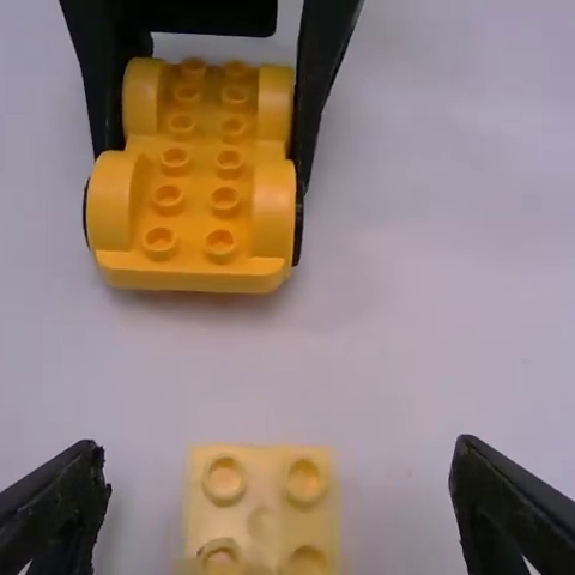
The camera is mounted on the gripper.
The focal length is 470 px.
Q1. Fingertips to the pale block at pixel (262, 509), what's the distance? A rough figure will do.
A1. 0.01 m

